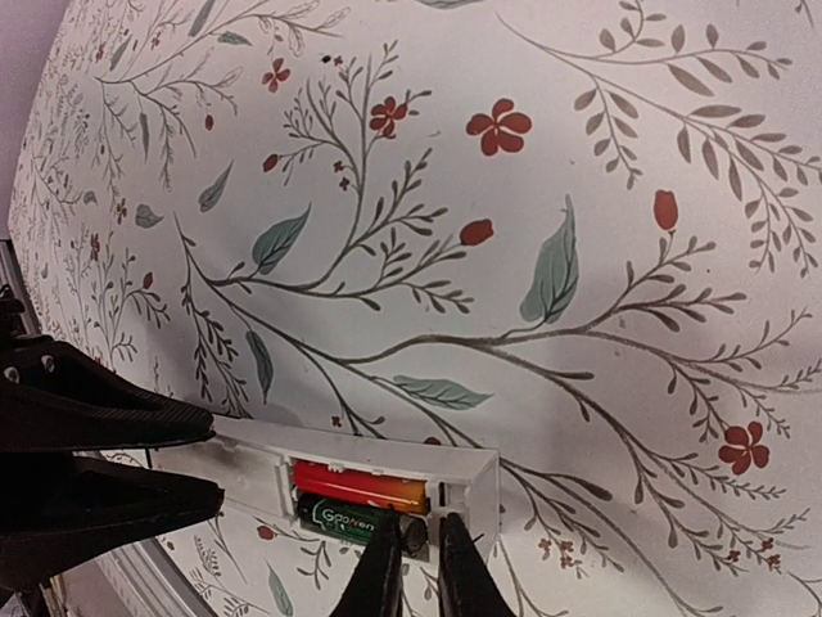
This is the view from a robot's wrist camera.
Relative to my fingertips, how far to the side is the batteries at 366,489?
left by 0.013 m

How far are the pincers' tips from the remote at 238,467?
0.068 m

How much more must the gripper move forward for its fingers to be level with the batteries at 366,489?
0.014 m

